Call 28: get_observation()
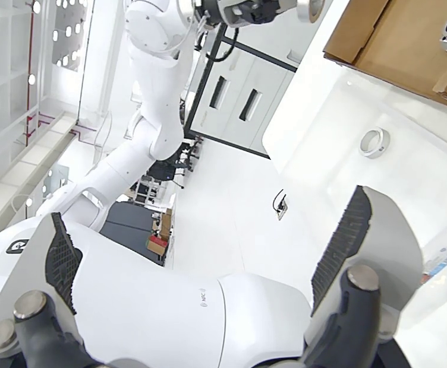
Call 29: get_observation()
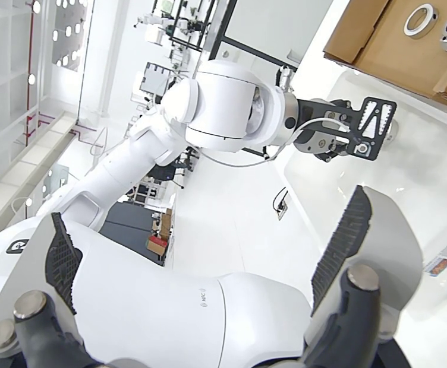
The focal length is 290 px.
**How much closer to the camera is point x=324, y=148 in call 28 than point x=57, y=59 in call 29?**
581.3cm

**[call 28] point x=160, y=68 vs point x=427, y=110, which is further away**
Point x=160, y=68

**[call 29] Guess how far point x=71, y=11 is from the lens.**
About 603.2cm

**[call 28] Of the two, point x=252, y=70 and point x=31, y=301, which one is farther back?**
Point x=252, y=70

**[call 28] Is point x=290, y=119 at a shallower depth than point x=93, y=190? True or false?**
False

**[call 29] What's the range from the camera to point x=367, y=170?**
About 47.3cm

